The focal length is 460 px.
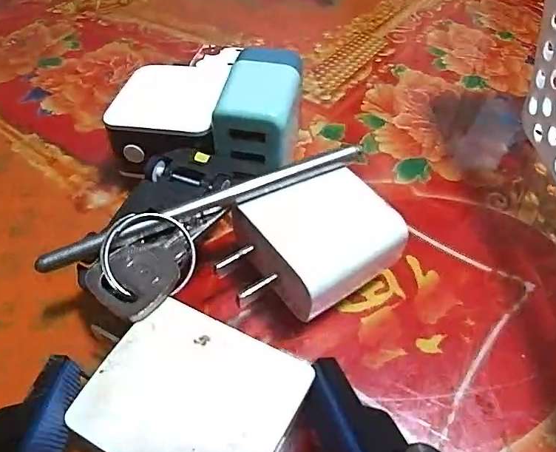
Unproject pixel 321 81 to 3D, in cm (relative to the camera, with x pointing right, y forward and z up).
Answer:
(2.6, 24.8, 8.1)

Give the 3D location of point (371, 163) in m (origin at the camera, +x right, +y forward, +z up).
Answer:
(0.044, 0.206, 0.029)

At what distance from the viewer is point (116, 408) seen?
99mm

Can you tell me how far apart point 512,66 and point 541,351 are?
0.217 meters

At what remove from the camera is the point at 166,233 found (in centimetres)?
13.5

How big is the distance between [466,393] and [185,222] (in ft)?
0.360

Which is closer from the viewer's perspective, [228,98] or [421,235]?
[228,98]

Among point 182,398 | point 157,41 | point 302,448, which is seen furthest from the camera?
point 157,41

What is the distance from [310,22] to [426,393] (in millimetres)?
257

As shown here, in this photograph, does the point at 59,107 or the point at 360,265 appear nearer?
the point at 360,265

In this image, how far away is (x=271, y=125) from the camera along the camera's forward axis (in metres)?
0.152

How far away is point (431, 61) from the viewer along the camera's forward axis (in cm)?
27.2

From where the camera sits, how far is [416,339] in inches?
5.91

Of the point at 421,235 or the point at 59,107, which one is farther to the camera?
the point at 59,107

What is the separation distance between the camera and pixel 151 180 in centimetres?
15.6

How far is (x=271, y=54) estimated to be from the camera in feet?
0.570

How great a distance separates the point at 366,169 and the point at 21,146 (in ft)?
0.570

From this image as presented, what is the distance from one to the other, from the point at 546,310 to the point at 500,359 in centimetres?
3.4

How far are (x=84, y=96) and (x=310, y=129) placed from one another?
0.427 feet

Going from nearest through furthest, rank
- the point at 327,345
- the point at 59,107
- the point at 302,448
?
the point at 302,448 → the point at 327,345 → the point at 59,107

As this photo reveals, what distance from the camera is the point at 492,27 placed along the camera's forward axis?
0.324 metres

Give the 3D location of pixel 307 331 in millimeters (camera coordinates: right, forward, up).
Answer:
(10, 150, -35)

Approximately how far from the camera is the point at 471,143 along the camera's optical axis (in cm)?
22.0
